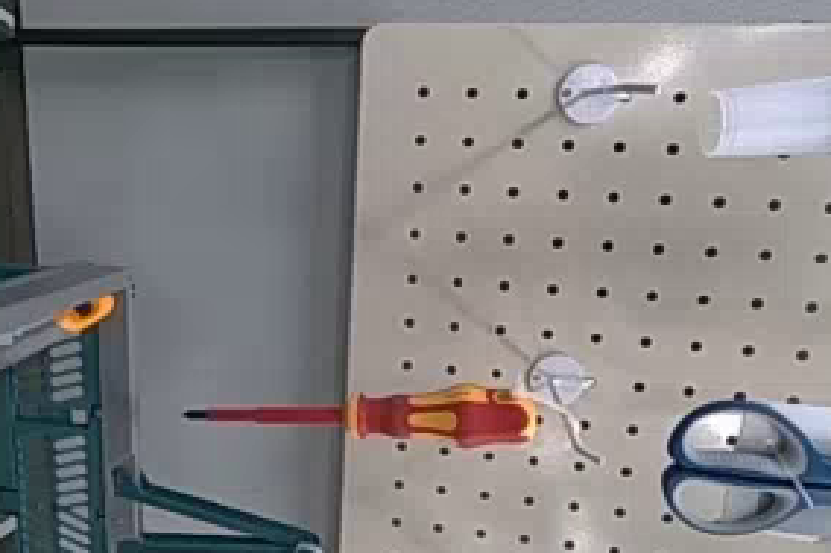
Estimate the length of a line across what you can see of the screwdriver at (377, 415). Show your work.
Real size ~ 19.9 cm
Edges: (185, 415), (536, 415)
Size in the image = 536 - 185 = 351 px
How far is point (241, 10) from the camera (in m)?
0.429
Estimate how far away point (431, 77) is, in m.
0.381
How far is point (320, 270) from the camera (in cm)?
45.3
